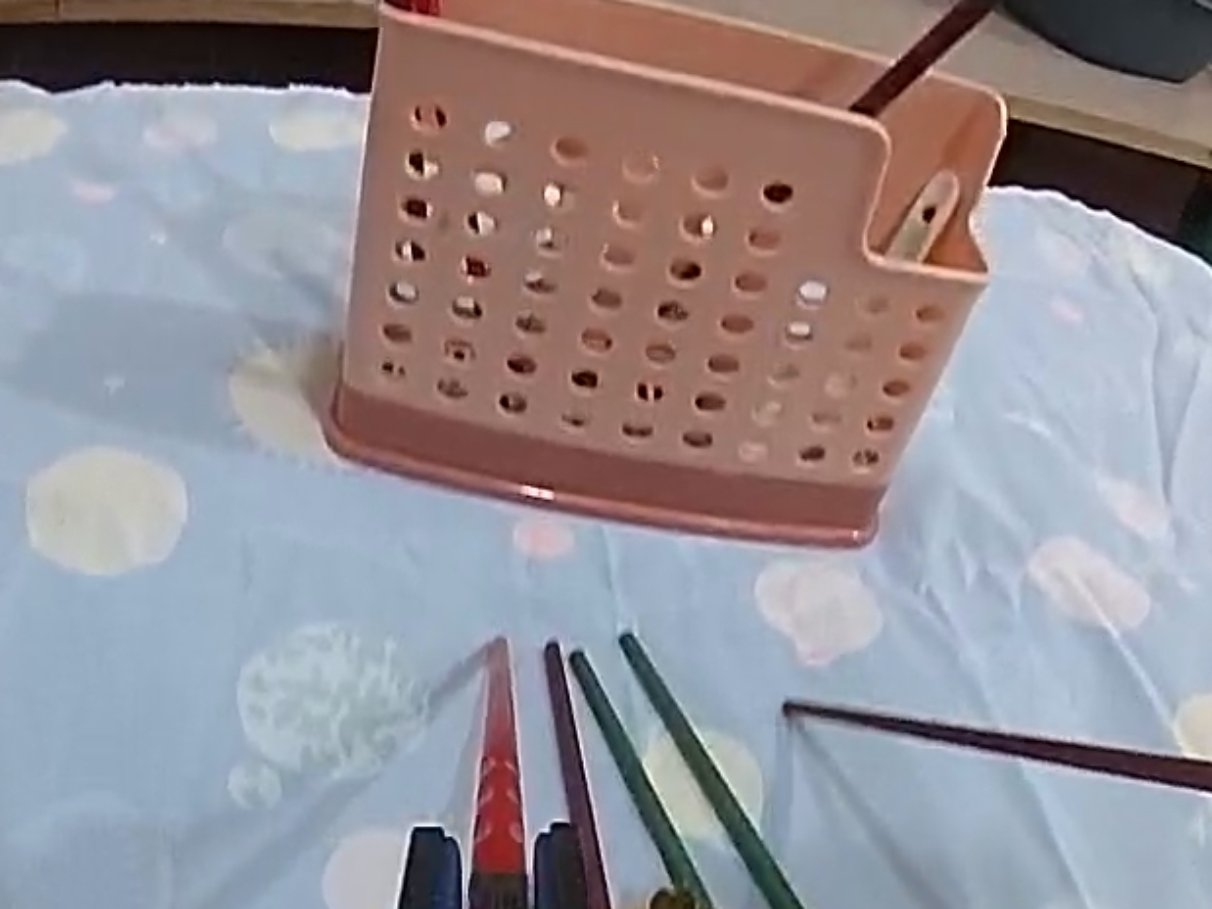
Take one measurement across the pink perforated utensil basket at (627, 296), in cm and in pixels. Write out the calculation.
Real span ≈ 15.7 cm
Opposite edges: (622, 518), (706, 15)
Apparent span = √((706 - 622)² + (518 - 15)²) = 510 px
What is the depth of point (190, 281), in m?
0.428
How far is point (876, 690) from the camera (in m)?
0.339
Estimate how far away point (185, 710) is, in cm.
30.2
